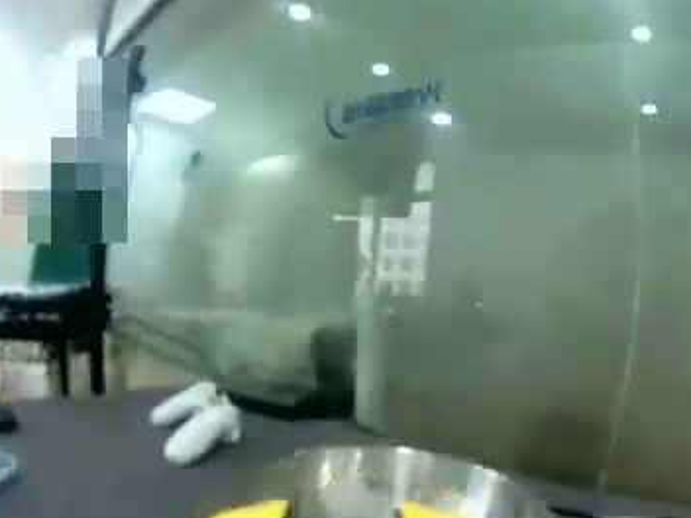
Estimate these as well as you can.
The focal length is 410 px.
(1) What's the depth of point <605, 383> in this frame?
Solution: approx. 16.3 inches
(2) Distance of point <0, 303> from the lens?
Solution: approx. 21.1 inches
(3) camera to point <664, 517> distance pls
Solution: approx. 11.1 inches
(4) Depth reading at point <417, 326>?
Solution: approx. 24.1 inches
